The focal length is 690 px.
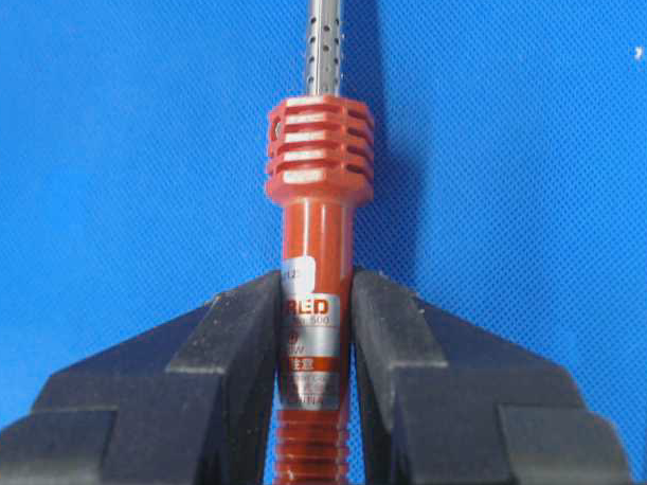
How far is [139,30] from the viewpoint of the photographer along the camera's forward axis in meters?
0.18

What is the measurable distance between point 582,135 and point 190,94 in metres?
0.10

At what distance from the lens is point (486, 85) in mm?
163

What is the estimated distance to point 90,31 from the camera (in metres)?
0.18

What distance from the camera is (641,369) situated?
15.5 centimetres

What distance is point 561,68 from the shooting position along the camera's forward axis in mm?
161

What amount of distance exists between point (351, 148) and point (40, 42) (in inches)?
3.51

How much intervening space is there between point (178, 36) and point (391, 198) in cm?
6.8

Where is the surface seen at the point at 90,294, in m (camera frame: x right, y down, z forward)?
(-0.060, 0.013, 0.176)

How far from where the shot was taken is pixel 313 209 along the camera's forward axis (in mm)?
153

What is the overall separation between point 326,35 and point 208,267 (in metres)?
0.06

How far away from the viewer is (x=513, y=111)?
162mm

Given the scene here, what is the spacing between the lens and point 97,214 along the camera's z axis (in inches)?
6.92

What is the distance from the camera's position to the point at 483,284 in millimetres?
160

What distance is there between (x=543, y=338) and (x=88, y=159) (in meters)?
0.12

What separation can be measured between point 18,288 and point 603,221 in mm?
145

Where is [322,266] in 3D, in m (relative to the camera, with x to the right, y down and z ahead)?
(0.000, 0.005, 0.151)

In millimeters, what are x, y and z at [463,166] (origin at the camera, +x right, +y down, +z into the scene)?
(33, -18, 163)
